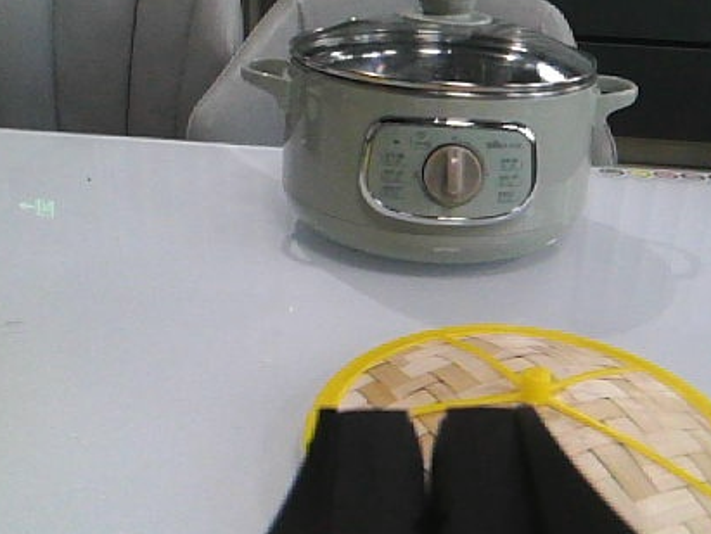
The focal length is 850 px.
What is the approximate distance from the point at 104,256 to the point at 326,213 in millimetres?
162

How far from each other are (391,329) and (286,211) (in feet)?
0.71

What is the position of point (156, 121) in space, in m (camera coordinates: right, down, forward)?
(-0.350, -0.257, 1.533)

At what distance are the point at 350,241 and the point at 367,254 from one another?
0.129ft

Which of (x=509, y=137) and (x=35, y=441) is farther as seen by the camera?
(x=509, y=137)

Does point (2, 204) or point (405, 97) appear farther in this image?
point (2, 204)

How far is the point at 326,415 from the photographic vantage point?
11.7 centimetres

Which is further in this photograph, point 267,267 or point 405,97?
point 267,267

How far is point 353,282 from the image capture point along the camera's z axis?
607 millimetres

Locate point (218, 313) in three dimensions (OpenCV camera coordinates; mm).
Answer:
(-88, 30, 561)

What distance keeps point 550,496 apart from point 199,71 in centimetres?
141.7

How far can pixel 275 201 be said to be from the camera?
2.457 feet

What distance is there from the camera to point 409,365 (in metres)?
0.46

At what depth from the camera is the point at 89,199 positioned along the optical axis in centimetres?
73.5

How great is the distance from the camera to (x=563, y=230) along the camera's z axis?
2.073ft

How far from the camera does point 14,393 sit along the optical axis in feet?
1.55

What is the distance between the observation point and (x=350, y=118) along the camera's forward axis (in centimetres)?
58.0

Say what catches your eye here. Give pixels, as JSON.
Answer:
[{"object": "flat woven bamboo lid", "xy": [563, 427]}]
